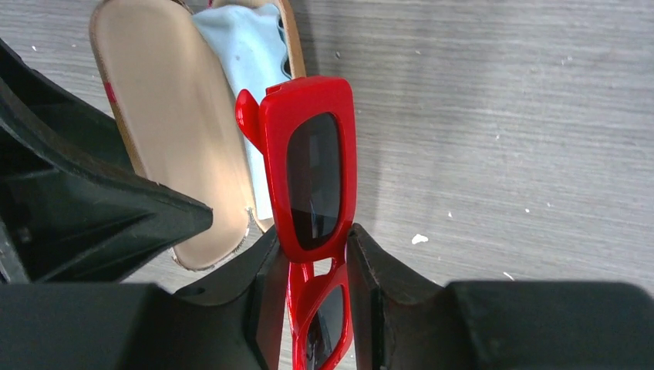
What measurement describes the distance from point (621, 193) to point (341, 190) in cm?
17.1

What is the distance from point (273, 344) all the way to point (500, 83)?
0.560 ft

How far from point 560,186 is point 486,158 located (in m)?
0.04

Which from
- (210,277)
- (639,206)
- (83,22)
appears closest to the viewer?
(210,277)

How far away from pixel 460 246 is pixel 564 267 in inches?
2.56

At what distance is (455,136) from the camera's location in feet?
0.64

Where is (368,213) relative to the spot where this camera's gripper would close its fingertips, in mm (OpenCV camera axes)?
(34, -1, 82)

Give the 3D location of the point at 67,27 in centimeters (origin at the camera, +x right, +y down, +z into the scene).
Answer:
(-17.6, -11.2, 22.7)

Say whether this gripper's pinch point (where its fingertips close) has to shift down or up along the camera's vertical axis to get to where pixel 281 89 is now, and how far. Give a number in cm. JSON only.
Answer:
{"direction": "up", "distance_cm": 5.0}

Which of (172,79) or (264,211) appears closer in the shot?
(172,79)

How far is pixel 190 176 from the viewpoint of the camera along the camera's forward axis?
0.661 ft

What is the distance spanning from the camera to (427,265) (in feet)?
0.78

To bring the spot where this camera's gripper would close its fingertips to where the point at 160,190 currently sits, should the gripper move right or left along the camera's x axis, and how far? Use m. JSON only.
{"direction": "left", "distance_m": 0.069}

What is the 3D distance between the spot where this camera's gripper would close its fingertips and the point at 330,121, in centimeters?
5.4

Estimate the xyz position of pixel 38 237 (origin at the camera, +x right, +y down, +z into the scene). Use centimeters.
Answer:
(-9.9, 1.7, 11.5)

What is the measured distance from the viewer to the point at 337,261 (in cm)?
13.9

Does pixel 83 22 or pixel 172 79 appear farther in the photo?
pixel 83 22

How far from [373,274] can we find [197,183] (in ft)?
0.50

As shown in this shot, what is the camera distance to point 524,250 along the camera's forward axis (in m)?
0.21

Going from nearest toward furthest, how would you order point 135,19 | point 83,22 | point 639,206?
1. point 135,19
2. point 639,206
3. point 83,22

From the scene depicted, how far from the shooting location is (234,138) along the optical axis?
218 millimetres

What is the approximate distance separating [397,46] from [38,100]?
0.578 ft

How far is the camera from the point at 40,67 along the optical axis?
0.25 meters

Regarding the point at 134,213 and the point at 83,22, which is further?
the point at 83,22

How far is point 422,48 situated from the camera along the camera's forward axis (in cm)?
18.0

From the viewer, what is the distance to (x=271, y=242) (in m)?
0.12

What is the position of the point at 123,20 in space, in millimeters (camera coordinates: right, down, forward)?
(-98, -83, 162)
